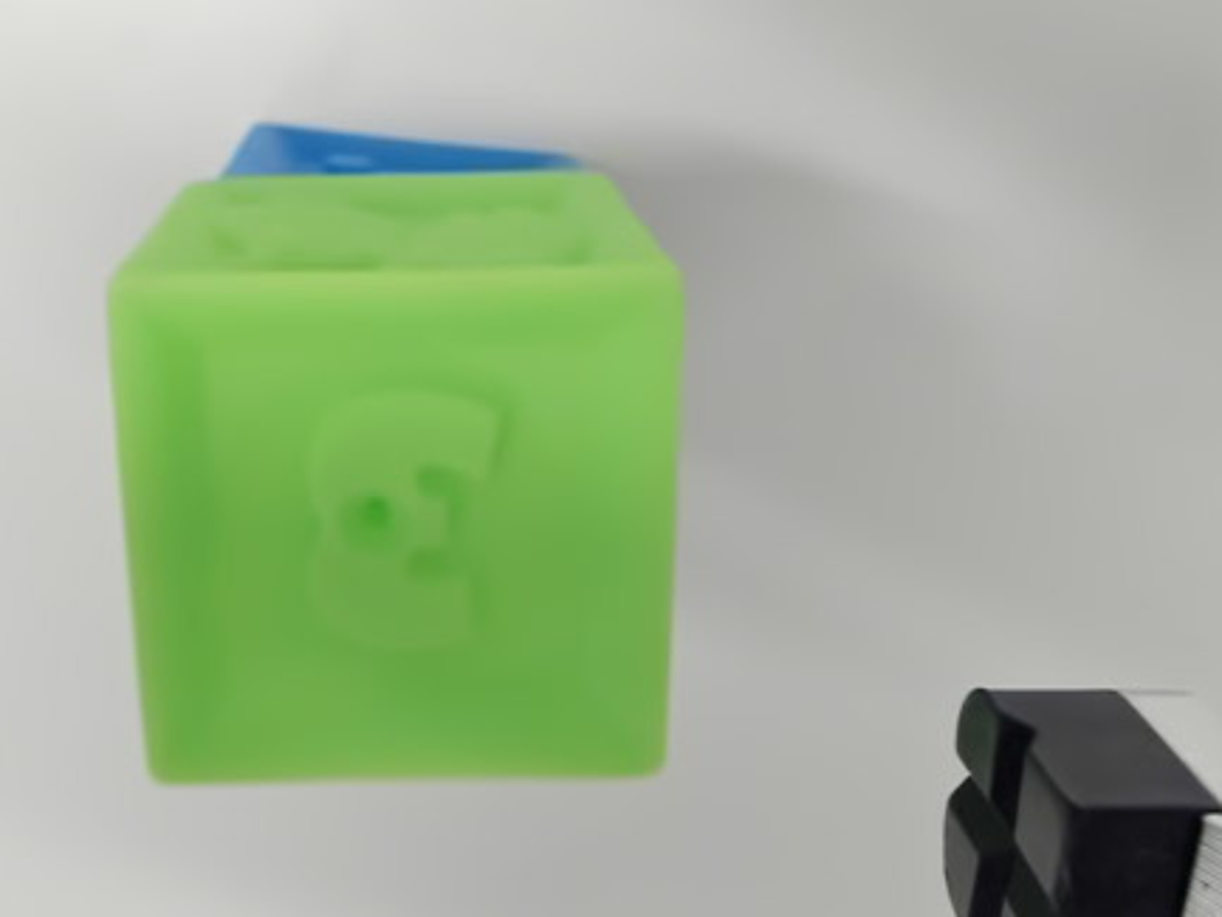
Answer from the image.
Q: Suppose I mirror this picture across its horizontal axis. Would the smaller-looking blue cube at [277, 148] then appear on the right or left?
A: left
Q: Suppose a laser rangefinder on the camera measures both. Which reflection returns later, the smaller-looking blue cube at [277, 148] or the large green cube at [399, 387]?
A: the smaller-looking blue cube
